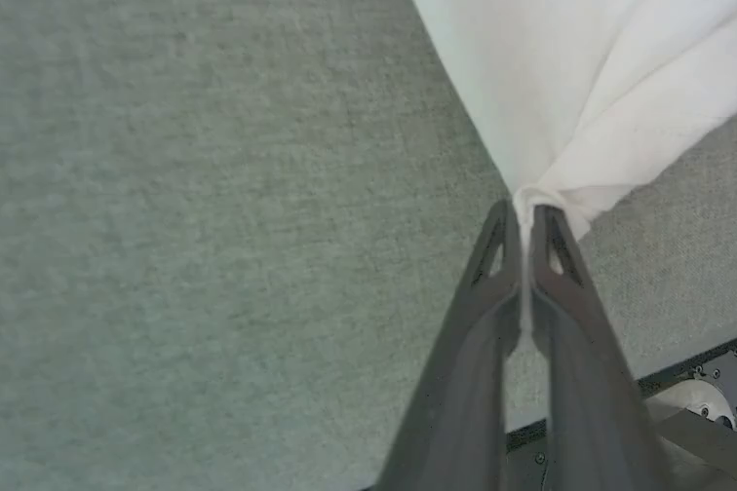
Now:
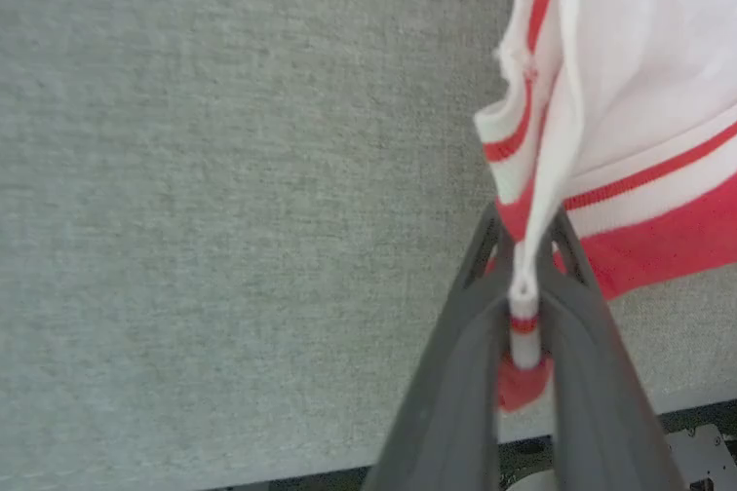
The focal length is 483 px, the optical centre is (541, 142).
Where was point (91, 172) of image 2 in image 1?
[10, 227]
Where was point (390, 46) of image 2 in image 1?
[335, 2]
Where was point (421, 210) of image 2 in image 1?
[417, 190]
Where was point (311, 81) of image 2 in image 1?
[248, 63]
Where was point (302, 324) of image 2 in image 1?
[311, 345]
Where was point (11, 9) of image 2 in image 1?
out of view
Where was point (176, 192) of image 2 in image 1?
[120, 228]
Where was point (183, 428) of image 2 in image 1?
[206, 484]
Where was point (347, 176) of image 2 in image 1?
[321, 169]
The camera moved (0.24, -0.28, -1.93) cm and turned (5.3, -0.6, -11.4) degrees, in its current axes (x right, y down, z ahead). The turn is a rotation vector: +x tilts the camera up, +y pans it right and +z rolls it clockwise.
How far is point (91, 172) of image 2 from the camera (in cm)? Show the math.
Same point in image 1: (10, 227)
Lens distortion: too large to triangulate
Depth by eye: about 9.7 cm
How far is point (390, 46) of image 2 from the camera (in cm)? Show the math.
Same point in image 1: (335, 2)
Lens distortion: small
Without the rotation = (335, 2) rotated by (-5.3, 0.6, 11.4) degrees = (372, 14)
Parallax in y = 14 - 46 = -32 px
Pixels from centre = 14 - 142 = -128 px
Depth = (focal length * move down - pixels from centre * move ahead) / parallax = (483 * (-0.28) - (-128) * (-1.93)) / (-32) = (-135.24 - 247.04) / (-32) = -382.28 / (-32) = 11.9 cm
